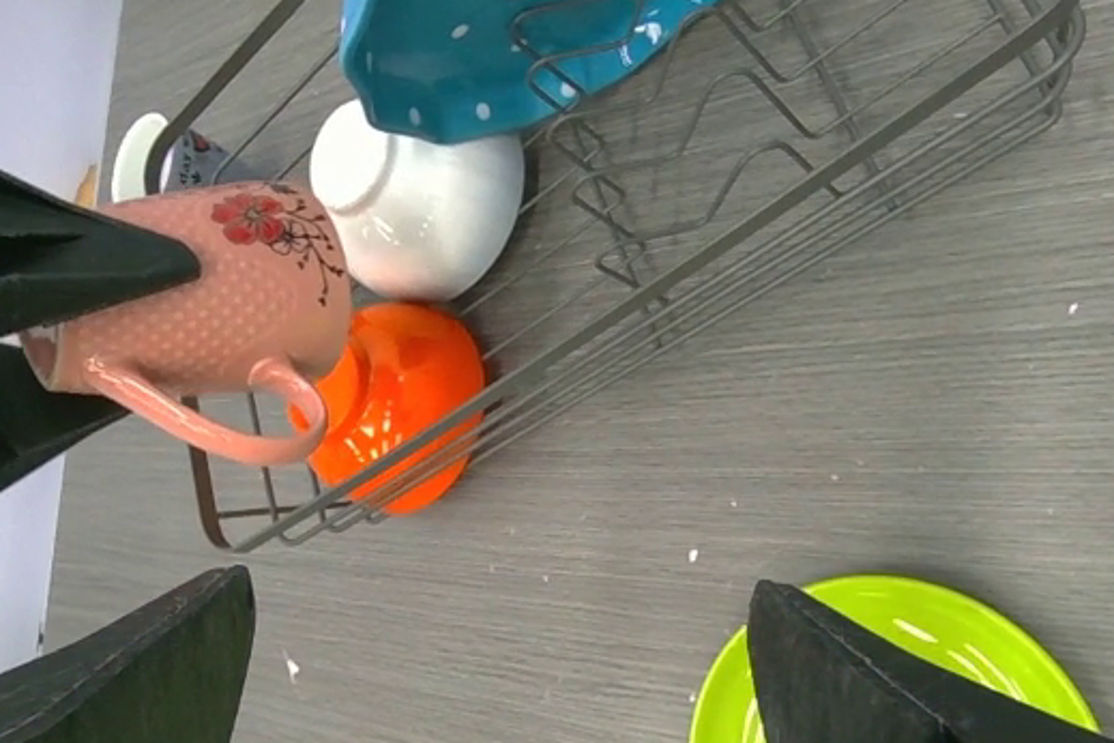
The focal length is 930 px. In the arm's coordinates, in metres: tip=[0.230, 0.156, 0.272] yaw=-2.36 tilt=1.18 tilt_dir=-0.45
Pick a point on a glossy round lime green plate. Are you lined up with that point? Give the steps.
Glossy round lime green plate: at (919, 615)
Going straight down, the gripper lands at: (936, 638)
Gap right in the picture ≈ -0.001 m
Gap up in the picture ≈ 0.008 m
Picture right, in the arm's axes = (cos(yaw), sin(yaw)) = (cos(-2.36), sin(-2.36)) = (-0.710, -0.704)
Picture up, in the arm's axes = (-sin(yaw), cos(yaw)) = (0.704, -0.710)
Move = gap right × picture right + gap up × picture up = -0.001 × (-0.710, -0.704) + 0.008 × (0.704, -0.710) = (0.006, -0.005) m
New position = tip + move = (0.230, 0.156) + (0.006, -0.005) = (0.236, 0.151) m
Distance to move = √(0.006² + (-0.005)²) = 0.008 m
Lined up (within 0.02 m)? 0.008 < 0.02, so yes
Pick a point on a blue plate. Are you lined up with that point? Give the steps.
Blue plate: at (477, 52)
Going straight down, the gripper lands at: (936, 638)
Gap right in the picture ≈ -0.139 m
Gap up in the picture ≈ 0.245 m
Picture right, in the arm's axes = (cos(yaw), sin(yaw)) = (cos(-2.36), sin(-2.36)) = (-0.710, -0.704)
Picture up, in the arm's axes = (-sin(yaw), cos(yaw)) = (0.704, -0.710)
Move = gap right × picture right + gap up × picture up = -0.139 × (-0.710, -0.704) + 0.245 × (0.704, -0.710) = (0.271, -0.076) m
New position = tip + move = (0.230, 0.156) + (0.271, -0.076) = (0.501, 0.080) m
Distance to move = √(0.271² + (-0.076)²) = 0.281 m
Lined up (within 0.02 m)? 0.281 ≥ 0.02, so no
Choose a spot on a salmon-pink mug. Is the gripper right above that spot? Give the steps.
Salmon-pink mug: at (237, 331)
Going straight down, the gripper lands at: (936, 638)
Gap right in the picture ≈ -0.174 m
Gap up in the picture ≈ 0.103 m
Picture right, in the arm's axes = (cos(yaw), sin(yaw)) = (cos(-2.36), sin(-2.36)) = (-0.710, -0.704)
Picture up, in the arm's axes = (-sin(yaw), cos(yaw)) = (0.704, -0.710)
Move = gap right × picture right + gap up × picture up = -0.174 × (-0.710, -0.704) + 0.103 × (0.704, -0.710) = (0.196, 0.049) m
New position = tip + move = (0.230, 0.156) + (0.196, 0.049) = (0.426, 0.205) m
Distance to move = √(0.196² + 0.049²) = 0.202 m
Lined up (within 0.02 m)? 0.202 ≥ 0.02, so no
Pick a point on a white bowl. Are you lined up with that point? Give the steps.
White bowl: at (421, 200)
Going straight down, the gripper lands at: (936, 638)
Gap right in the picture ≈ -0.193 m
Gap up in the picture ≈ 0.204 m
Picture right, in the arm's axes = (cos(yaw), sin(yaw)) = (cos(-2.36), sin(-2.36)) = (-0.710, -0.704)
Picture up, in the arm's axes = (-sin(yaw), cos(yaw)) = (0.704, -0.710)
Move = gap right × picture right + gap up × picture up = -0.193 × (-0.710, -0.704) + 0.204 × (0.704, -0.710) = (0.281, -0.009) m
New position = tip + move = (0.230, 0.156) + (0.281, -0.009) = (0.511, 0.147) m
Distance to move = √(0.281² + (-0.009)²) = 0.281 m
Lined up (within 0.02 m)? 0.281 ≥ 0.02, so no
